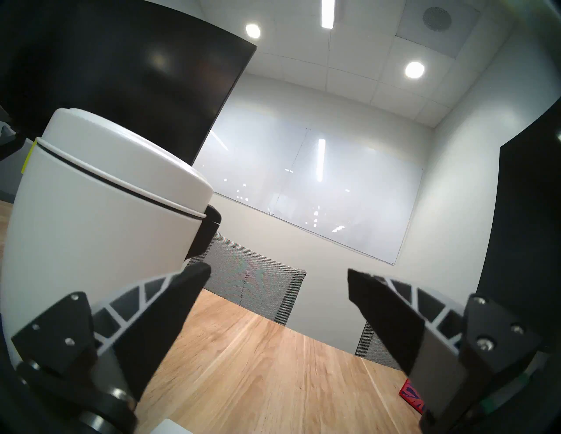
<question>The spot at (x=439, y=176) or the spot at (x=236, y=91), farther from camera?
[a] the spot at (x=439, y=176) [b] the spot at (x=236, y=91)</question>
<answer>[b] the spot at (x=236, y=91)</answer>
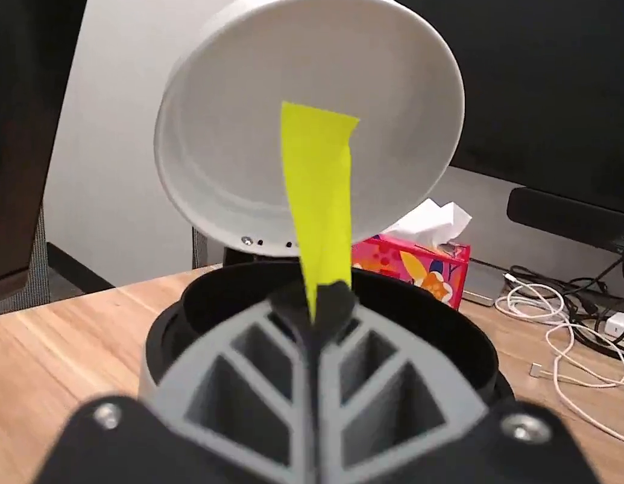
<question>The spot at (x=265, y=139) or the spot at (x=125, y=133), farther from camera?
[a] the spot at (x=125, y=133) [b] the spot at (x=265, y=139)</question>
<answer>[a] the spot at (x=125, y=133)</answer>
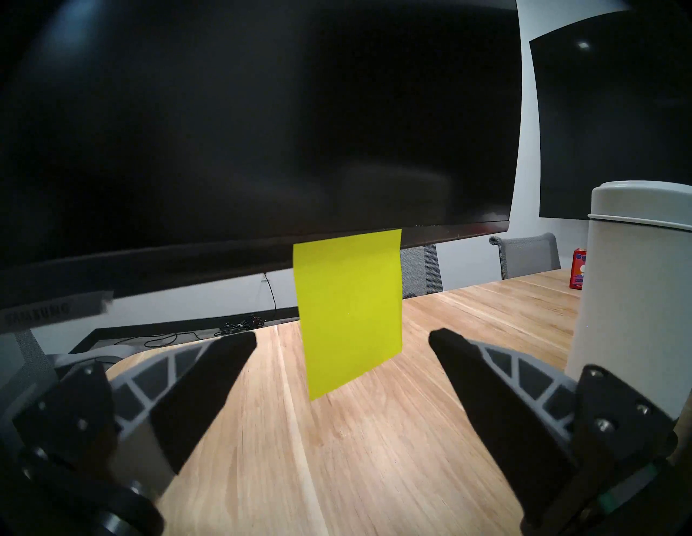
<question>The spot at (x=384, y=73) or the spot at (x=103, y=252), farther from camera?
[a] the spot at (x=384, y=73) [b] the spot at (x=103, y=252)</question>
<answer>[a] the spot at (x=384, y=73)</answer>
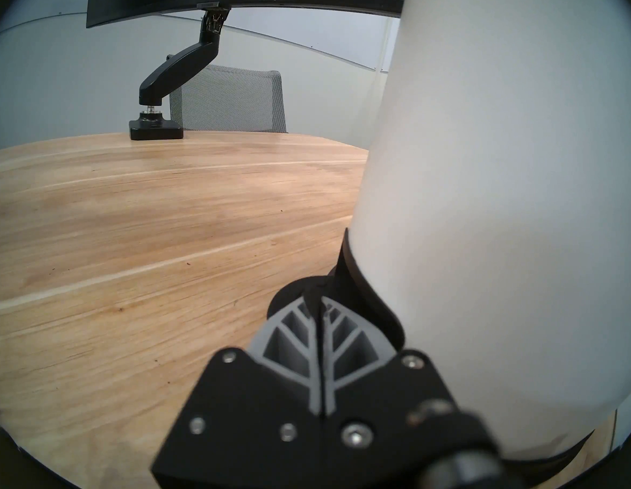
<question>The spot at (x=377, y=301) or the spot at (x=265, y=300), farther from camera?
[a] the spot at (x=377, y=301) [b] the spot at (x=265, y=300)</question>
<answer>[b] the spot at (x=265, y=300)</answer>
